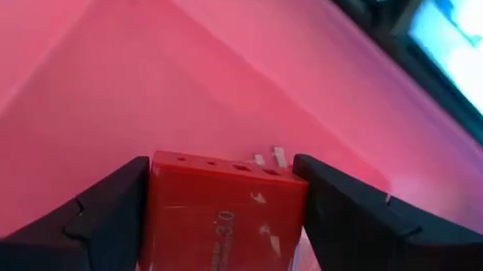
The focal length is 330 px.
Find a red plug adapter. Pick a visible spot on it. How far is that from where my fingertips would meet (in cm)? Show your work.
Where the fingertips would meet: pixel (226, 171), depth ≈ 10.9 cm
Red plug adapter: pixel (226, 205), depth ≈ 8.6 cm
Ahead = object depth - fingertip depth = 8.6 - 10.9 = -2.3 cm
Right of the fingertips ≈ -0.2 cm
Down from the fingertips ≈ 0.5 cm
Total distance = √(ahead² + right² + down²) = √((-2.3)² + (-0.2)² + 0.5²) = 2.4 cm
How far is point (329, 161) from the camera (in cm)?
21.3
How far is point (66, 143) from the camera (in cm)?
16.1
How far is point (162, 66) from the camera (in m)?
0.180
